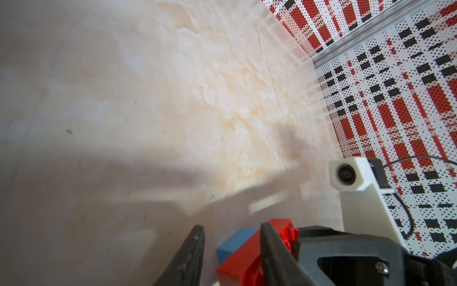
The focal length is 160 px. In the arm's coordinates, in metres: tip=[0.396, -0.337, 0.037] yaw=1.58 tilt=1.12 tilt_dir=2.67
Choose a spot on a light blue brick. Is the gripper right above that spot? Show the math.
Light blue brick: pixel (237, 241)
Where the gripper would land: (203, 231)
Error right in the picture ≈ 0.025 m
Error up in the picture ≈ -0.006 m
Picture right, in the arm's axes = (cos(yaw), sin(yaw)) = (cos(1.58), sin(1.58)) = (-0.009, 1.000)
Picture up, in the arm's axes = (-sin(yaw), cos(yaw)) = (-1.000, -0.009)
Move = error right × picture right + error up × picture up = 0.025 × (-0.009, 1.000) + (-0.006) × (-1.000, -0.009) = (0.006, 0.025) m
Goal = tip + move = (0.396, -0.337) + (0.006, 0.025) = (0.402, -0.312) m
Length of the move = √(0.006² + 0.025²) = 0.026 m
Lined up (within 0.02 m)? 0.026 ≥ 0.02, so no
